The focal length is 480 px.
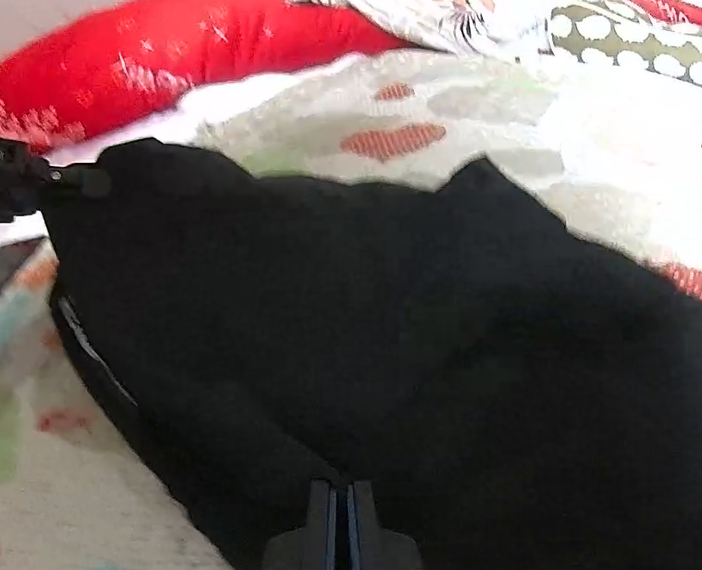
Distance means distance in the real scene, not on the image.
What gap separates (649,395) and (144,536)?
0.188 metres

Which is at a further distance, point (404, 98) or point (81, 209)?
point (404, 98)

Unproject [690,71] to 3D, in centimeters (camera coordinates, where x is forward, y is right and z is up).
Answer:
(44.9, 42.3, 29.4)

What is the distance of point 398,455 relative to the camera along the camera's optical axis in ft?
0.476

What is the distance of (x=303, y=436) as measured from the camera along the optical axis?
158mm

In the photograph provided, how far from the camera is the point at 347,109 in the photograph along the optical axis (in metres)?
0.498

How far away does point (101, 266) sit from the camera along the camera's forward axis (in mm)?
234

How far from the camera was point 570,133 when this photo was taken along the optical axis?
363mm

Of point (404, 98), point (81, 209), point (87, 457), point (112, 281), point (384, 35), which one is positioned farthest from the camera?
point (384, 35)

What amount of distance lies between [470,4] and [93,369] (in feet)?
2.328

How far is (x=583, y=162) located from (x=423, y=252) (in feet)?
0.620

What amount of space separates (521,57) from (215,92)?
1.598 feet

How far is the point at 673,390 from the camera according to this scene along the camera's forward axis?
135 millimetres

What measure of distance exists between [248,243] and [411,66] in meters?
0.467

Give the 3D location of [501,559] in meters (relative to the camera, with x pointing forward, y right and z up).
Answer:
(0.111, 0.043, -0.074)

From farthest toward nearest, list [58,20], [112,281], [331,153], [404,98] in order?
[58,20]
[404,98]
[331,153]
[112,281]

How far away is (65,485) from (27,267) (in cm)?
29.2

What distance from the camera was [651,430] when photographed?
5.01 inches

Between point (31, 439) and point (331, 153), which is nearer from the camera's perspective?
point (31, 439)

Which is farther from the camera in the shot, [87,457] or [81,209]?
[81,209]

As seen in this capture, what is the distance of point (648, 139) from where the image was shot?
0.334 meters

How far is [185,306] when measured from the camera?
0.211m

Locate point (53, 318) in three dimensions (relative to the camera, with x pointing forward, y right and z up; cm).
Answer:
(27.9, -20.1, -1.5)
